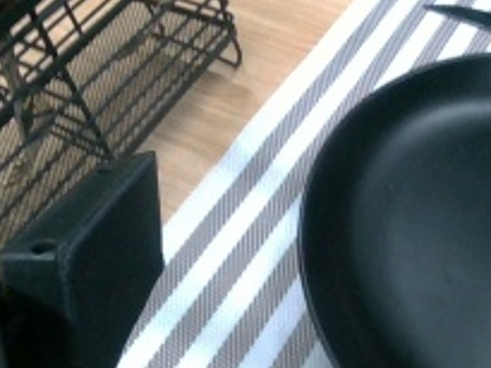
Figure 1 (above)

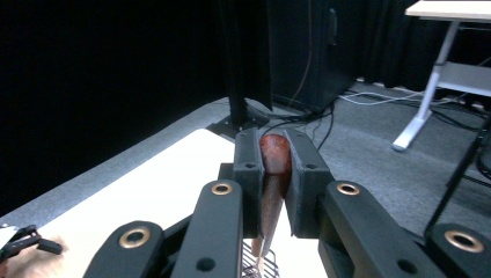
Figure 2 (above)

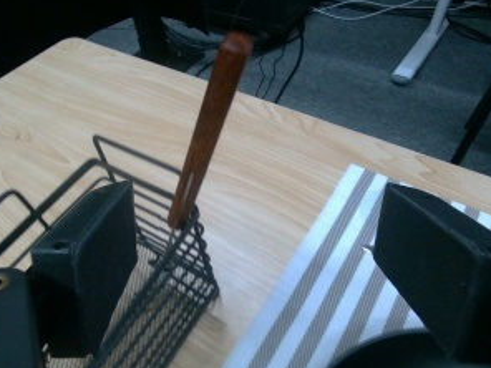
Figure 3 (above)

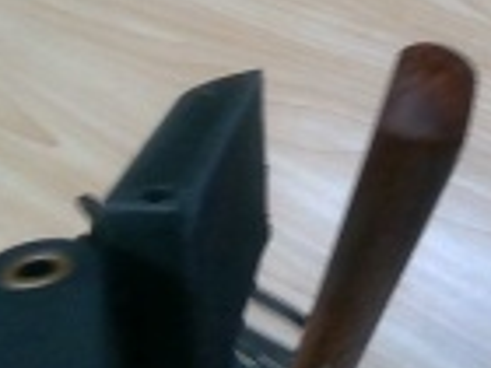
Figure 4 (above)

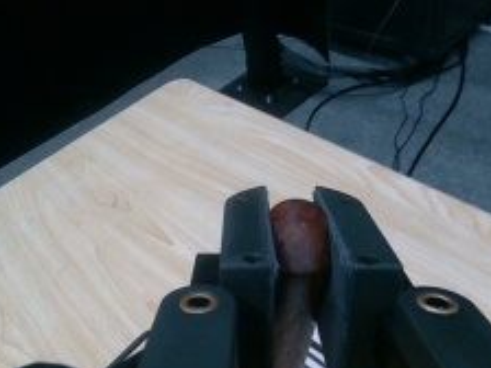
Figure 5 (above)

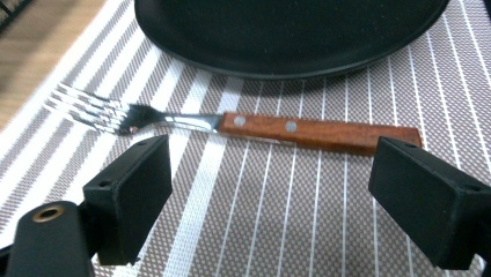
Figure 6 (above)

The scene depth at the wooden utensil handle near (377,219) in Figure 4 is 9.1 cm.
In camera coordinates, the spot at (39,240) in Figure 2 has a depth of 45.7 cm.
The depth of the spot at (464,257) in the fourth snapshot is 29.9 cm.
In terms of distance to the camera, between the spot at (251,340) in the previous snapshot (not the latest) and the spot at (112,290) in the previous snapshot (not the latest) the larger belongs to the spot at (112,290) in the previous snapshot (not the latest).
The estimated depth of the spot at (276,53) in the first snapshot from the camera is 32.3 cm.
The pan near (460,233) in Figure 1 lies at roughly 22.8 cm from the camera.
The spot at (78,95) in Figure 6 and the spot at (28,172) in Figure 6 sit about 5.8 cm from each other.
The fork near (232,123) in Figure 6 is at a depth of 14.0 cm.
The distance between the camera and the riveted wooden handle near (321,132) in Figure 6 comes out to 13.0 cm.
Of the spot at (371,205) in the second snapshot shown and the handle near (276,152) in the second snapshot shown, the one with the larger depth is the handle near (276,152) in the second snapshot shown.
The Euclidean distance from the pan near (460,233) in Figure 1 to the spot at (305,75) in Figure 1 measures 13.3 cm.
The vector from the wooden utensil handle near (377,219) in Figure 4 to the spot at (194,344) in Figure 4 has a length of 2.7 cm.
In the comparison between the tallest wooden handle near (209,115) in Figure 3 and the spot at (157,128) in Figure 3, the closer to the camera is the tallest wooden handle near (209,115) in Figure 3.
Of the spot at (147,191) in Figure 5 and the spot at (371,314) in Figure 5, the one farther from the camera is the spot at (147,191) in Figure 5.
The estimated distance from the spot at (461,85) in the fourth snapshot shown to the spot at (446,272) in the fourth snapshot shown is 22.8 cm.
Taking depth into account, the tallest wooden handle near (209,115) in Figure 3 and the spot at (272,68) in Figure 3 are 146.3 cm apart.
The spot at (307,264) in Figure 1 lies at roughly 21.1 cm from the camera.
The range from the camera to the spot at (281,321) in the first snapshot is 22.7 cm.
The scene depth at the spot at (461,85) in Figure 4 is 8.2 cm.
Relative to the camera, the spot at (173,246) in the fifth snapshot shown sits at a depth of 43.5 cm.
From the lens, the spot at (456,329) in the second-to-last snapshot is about 6.3 cm away.
